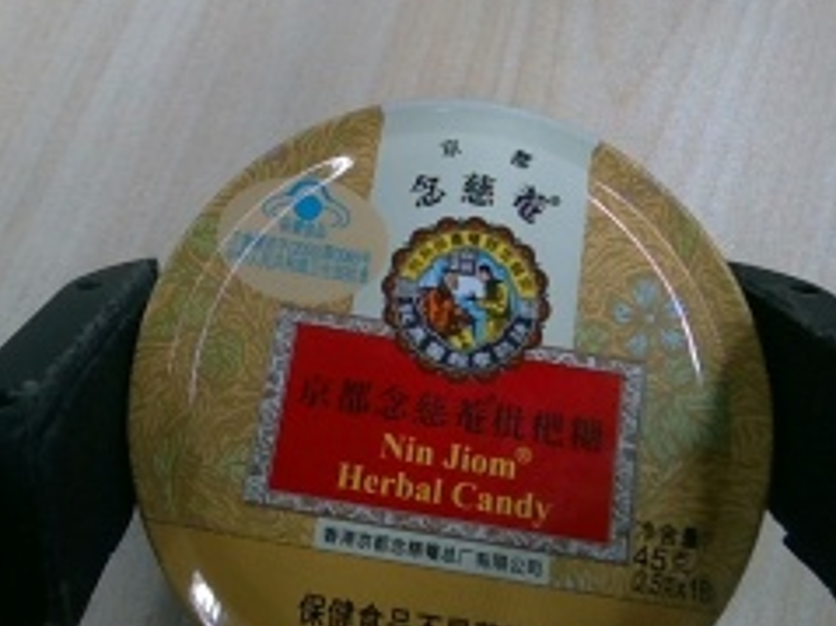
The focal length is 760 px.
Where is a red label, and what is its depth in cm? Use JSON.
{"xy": [484, 452], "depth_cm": 7.5}
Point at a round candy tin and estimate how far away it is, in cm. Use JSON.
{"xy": [452, 386], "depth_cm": 7.6}
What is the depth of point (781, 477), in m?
0.082
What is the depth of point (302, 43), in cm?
12.3
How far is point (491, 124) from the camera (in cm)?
8.2
